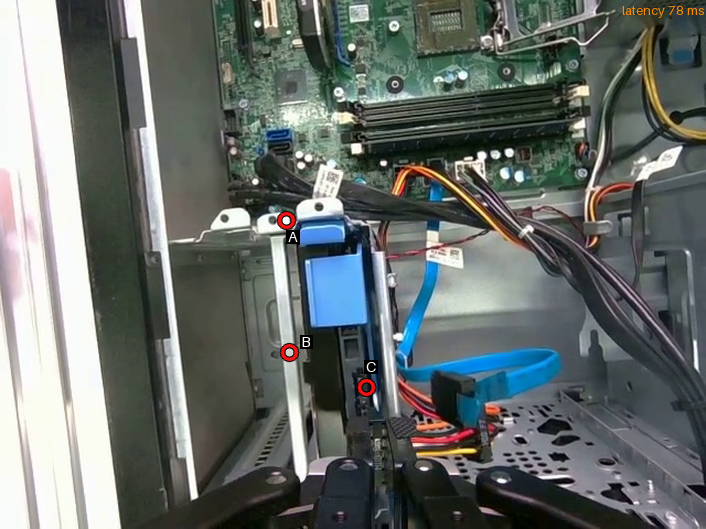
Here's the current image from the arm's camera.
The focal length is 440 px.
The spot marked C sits 6.8 in from the camera.
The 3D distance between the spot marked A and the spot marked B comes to 2.0 in.
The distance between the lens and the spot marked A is 6.5 in.
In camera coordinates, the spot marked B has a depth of 6.7 in.
